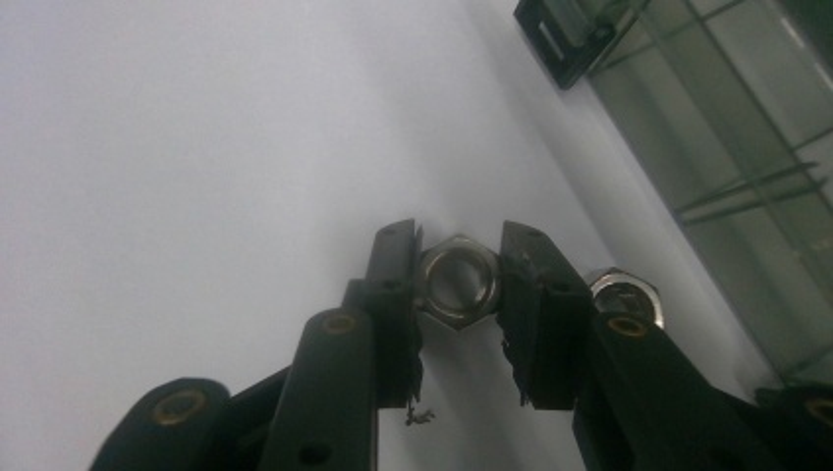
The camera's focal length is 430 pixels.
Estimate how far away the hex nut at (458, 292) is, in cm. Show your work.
True span ≈ 2.0 cm
Edges: (458, 236), (458, 328)
Span in the image = 328 - 236 = 92 px
Depth = focal length · true span / span in the image = 430 · 2.0 / 92 = 9.3 cm
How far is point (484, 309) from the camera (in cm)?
9.1
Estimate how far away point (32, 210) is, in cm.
11.9
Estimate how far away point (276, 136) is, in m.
0.12
